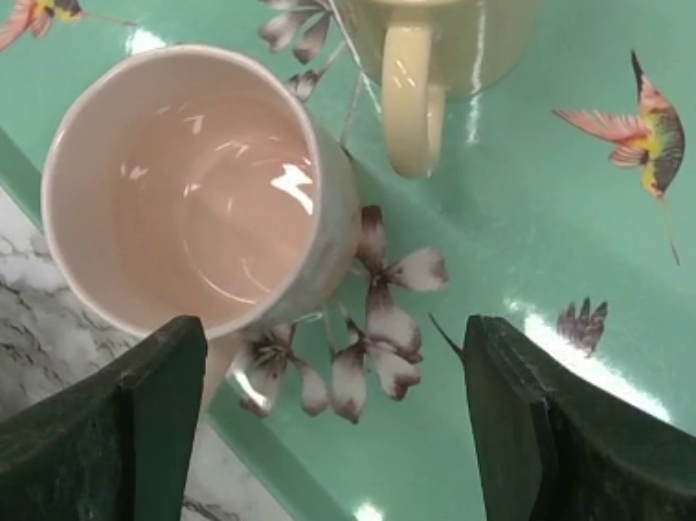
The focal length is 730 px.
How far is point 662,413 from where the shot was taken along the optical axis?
26.9 centimetres

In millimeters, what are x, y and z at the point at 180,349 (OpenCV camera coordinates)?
(-29, 16, 129)

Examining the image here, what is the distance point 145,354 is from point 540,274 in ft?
0.63

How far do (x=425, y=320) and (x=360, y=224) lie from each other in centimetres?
4.6

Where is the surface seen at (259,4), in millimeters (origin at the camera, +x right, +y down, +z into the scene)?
(-37, -109, 305)

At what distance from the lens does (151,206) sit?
0.27m

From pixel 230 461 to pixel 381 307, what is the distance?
8.9 centimetres

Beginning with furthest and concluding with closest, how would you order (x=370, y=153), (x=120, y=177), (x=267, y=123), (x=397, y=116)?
(x=370, y=153) > (x=267, y=123) > (x=120, y=177) > (x=397, y=116)

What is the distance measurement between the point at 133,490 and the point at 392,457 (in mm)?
195

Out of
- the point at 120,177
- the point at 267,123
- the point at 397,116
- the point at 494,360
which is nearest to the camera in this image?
the point at 494,360

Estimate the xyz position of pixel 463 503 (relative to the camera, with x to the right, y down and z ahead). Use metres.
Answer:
(0.045, 0.094, 0.280)

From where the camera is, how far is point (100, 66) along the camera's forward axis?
0.32m

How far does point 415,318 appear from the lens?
287 millimetres

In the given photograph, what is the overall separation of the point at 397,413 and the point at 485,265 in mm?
68

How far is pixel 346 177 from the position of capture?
0.862 feet

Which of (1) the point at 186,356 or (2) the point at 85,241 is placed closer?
(1) the point at 186,356

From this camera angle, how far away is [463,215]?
0.29 m

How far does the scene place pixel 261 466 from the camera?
282mm

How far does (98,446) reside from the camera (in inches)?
3.51

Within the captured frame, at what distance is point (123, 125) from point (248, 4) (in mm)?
103

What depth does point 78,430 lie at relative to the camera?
0.09m

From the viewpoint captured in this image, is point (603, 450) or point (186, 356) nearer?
point (603, 450)

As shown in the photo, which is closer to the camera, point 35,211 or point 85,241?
point 85,241
